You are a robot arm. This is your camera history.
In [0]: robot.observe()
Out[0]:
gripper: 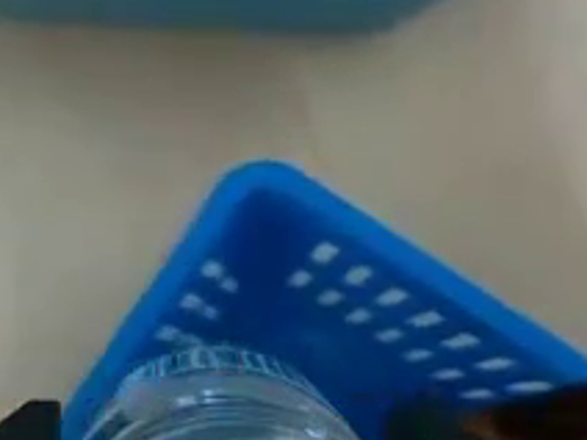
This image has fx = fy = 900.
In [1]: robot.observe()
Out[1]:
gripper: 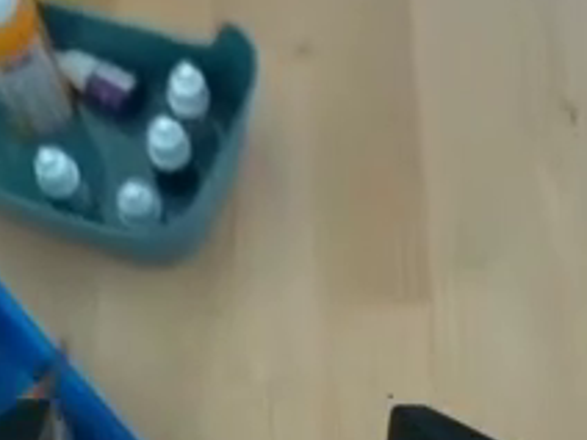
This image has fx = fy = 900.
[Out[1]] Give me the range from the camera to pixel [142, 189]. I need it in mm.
Estimated at 362 millimeters.
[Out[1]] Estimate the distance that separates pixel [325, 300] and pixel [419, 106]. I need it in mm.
About 102 millimeters, straight-line.
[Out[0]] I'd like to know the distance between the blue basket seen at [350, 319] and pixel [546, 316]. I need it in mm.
Straight line: 55 millimeters.
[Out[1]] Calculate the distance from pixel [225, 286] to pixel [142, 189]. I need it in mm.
approx 59 millimeters
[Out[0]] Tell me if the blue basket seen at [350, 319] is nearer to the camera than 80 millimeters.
no
